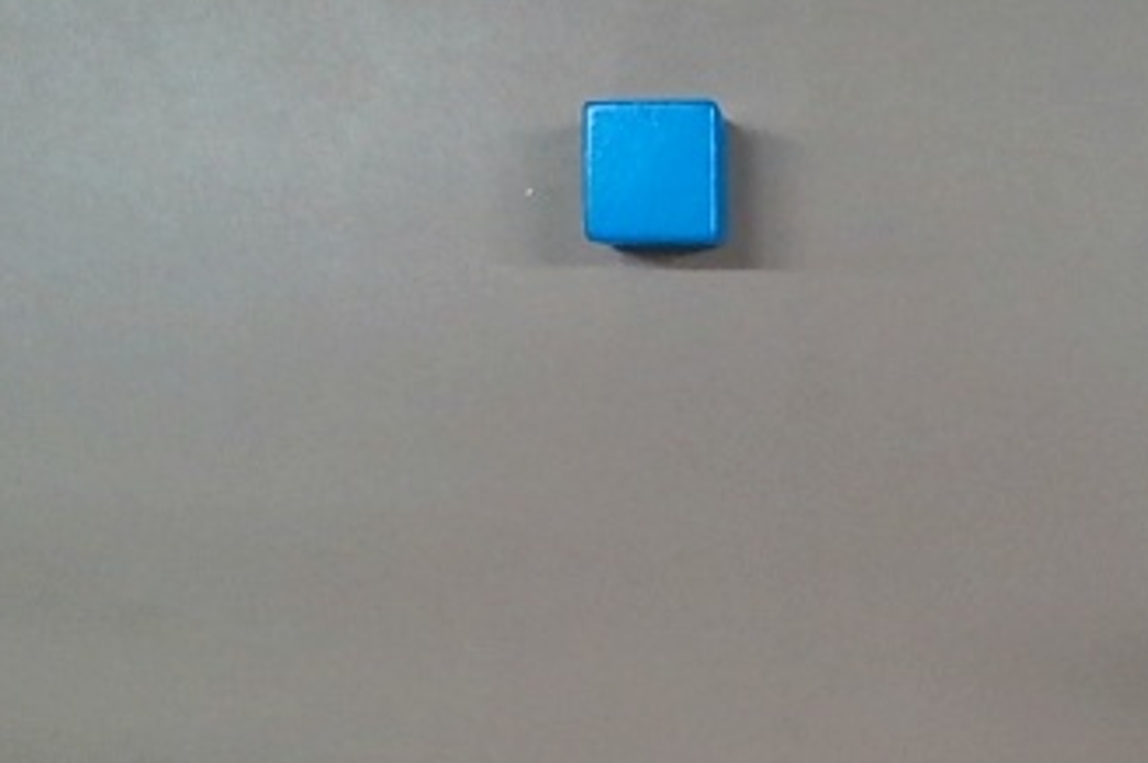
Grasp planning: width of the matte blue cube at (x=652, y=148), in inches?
2.0
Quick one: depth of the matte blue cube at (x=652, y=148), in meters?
0.488
